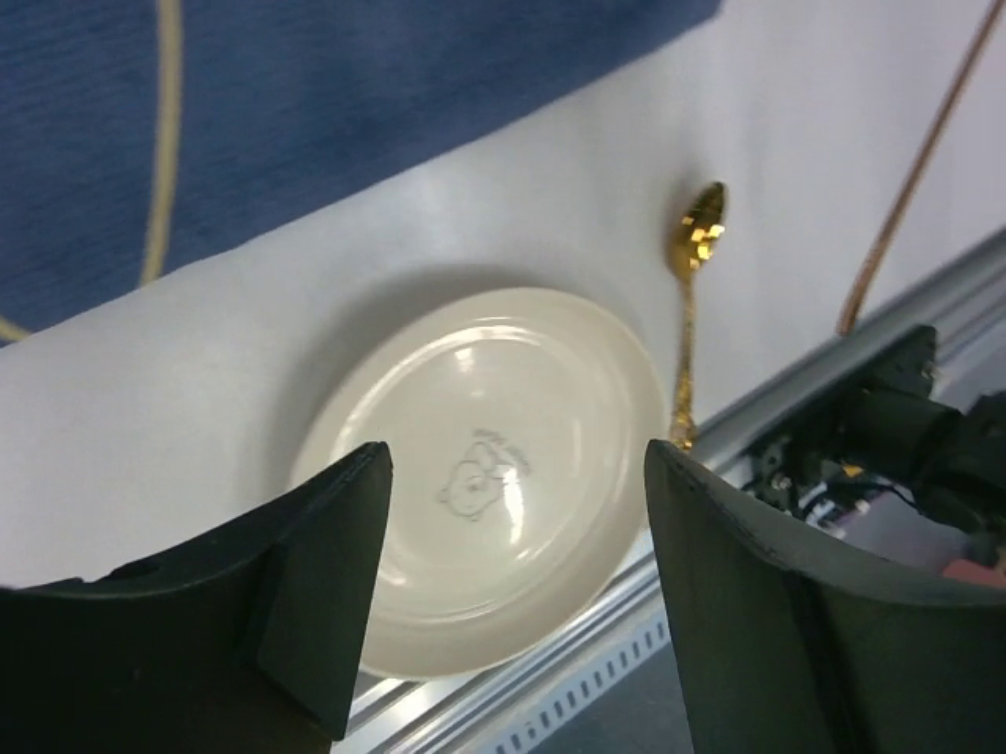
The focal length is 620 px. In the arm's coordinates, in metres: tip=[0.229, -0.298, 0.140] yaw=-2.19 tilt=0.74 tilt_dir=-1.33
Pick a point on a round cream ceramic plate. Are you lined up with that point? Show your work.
Round cream ceramic plate: pixel (488, 409)
Going straight down, the gripper lands at: (377, 351)
Error right in the image ≈ 0.056 m
Error up in the image ≈ -0.042 m
Image right, in the arm's axes = (cos(yaw), sin(yaw)) = (cos(-2.19), sin(-2.19)) = (-0.580, -0.814)
Image up, in the arm's axes = (-sin(yaw), cos(yaw)) = (0.814, -0.580)
Move = error right × image right + error up × image up = 0.056 × (-0.580, -0.814) + (-0.042) × (0.814, -0.580) = (-0.067, -0.021) m
New position = tip + move = (0.229, -0.298) + (-0.067, -0.021) = (0.162, -0.319) m
Length of the move = √((-0.067)² + (-0.021)²) = 0.070 m
Lined up (within 0.02 m)? 0.070 ≥ 0.02, so no
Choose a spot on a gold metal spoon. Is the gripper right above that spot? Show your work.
Gold metal spoon: pixel (689, 299)
Going straight down, the gripper lands at: (377, 351)
Error right in the image ≈ 0.184 m
Error up in the image ≈ -0.004 m
Image right, in the arm's axes = (cos(yaw), sin(yaw)) = (cos(-2.19), sin(-2.19)) = (-0.580, -0.814)
Image up, in the arm's axes = (-sin(yaw), cos(yaw)) = (0.814, -0.580)
Move = error right × image right + error up × image up = 0.184 × (-0.580, -0.814) + (-0.004) × (0.814, -0.580) = (-0.110, -0.147) m
New position = tip + move = (0.229, -0.298) + (-0.110, -0.147) = (0.119, -0.445) m
Length of the move = √((-0.110)² + (-0.147)²) = 0.184 m
Lined up (within 0.02 m)? 0.184 ≥ 0.02, so no
